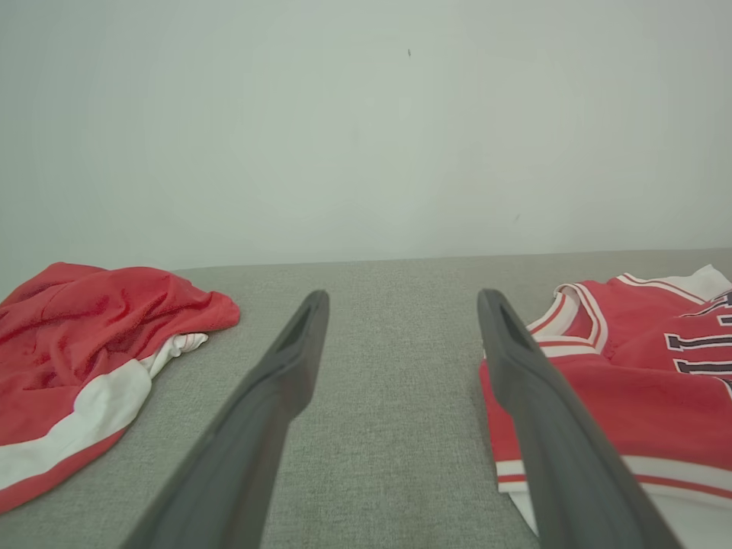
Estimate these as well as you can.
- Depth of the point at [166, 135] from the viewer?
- 57.8 centimeters.
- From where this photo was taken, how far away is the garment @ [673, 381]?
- 19.5 centimeters.
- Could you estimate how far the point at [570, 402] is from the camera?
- 6.6 centimeters.
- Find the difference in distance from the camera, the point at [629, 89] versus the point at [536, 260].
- 8.0 centimeters.
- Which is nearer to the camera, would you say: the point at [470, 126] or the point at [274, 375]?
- The point at [274, 375].
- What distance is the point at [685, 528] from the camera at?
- 15.9 centimeters.
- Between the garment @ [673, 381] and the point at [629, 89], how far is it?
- 53.2 centimeters.
